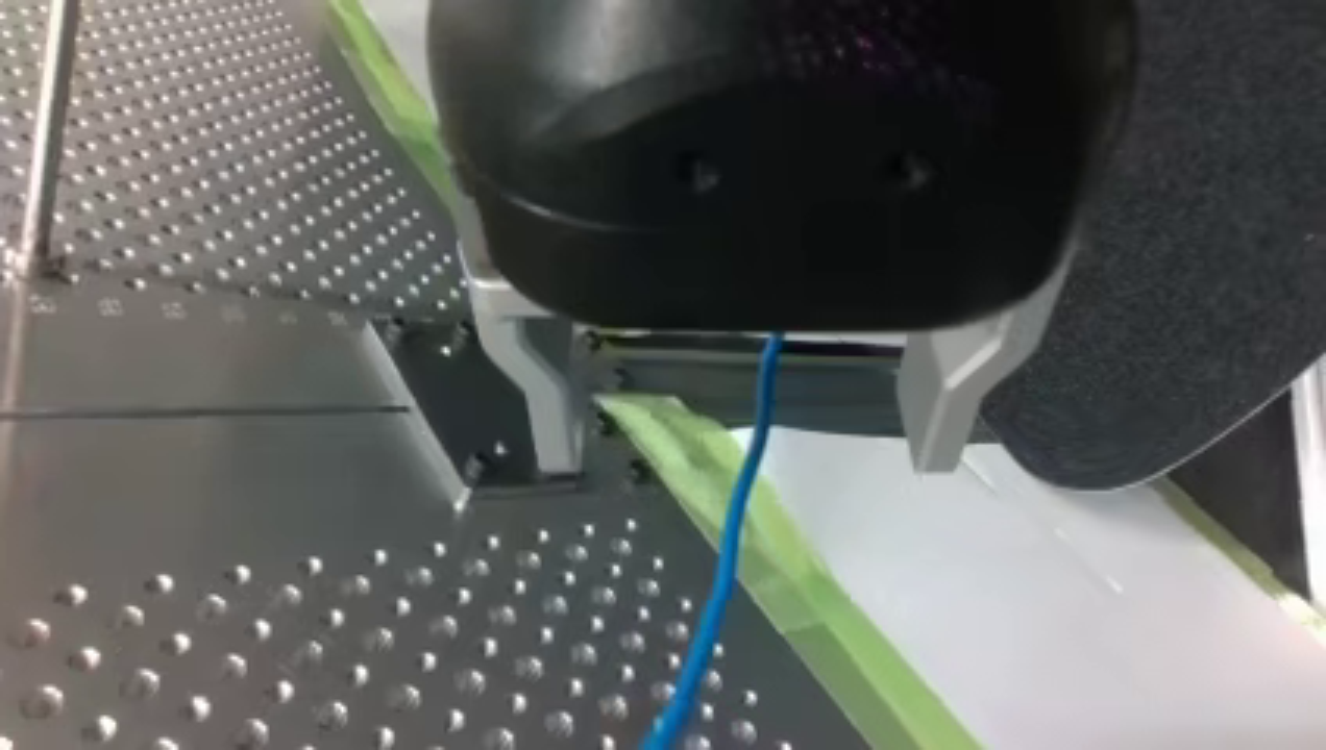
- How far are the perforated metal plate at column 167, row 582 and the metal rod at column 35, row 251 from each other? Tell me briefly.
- Roughly 5.7 inches.
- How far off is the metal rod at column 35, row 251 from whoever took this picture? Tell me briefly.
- 12.7 inches.
